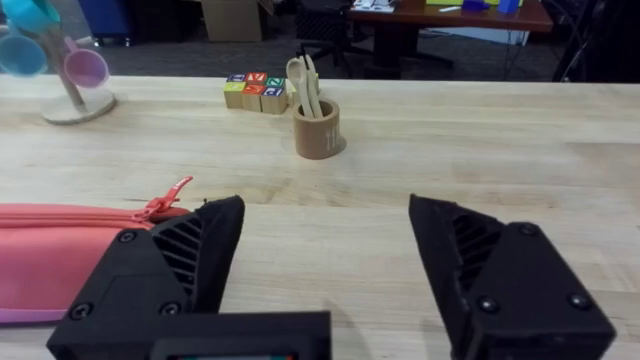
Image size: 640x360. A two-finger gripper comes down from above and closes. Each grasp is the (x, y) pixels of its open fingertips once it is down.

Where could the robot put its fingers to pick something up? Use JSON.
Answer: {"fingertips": [[284, 81], [347, 90]]}

